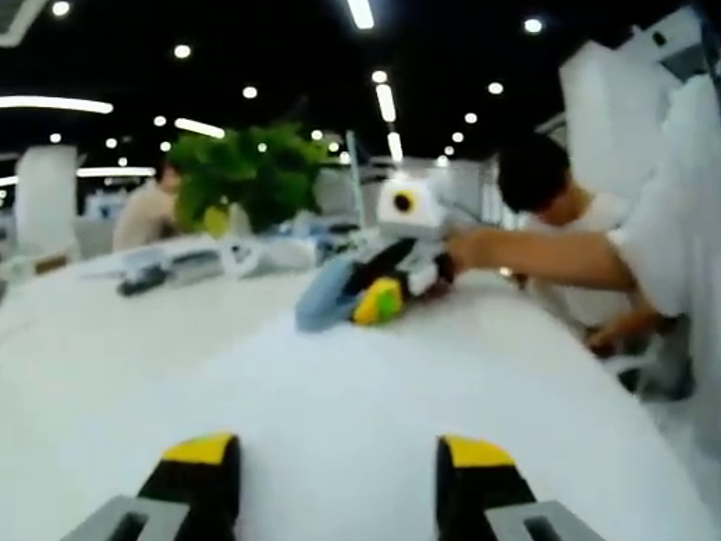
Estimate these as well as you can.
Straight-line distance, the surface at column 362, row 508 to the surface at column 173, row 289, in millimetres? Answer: ~386 mm
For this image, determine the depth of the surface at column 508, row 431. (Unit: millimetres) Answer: ~122 mm
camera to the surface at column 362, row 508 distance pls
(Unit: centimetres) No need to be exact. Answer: ~8 cm
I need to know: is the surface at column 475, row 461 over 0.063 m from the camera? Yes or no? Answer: Yes
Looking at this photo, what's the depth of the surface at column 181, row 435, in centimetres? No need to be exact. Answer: ~11 cm
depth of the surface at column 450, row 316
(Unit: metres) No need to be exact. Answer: ~0.29 m
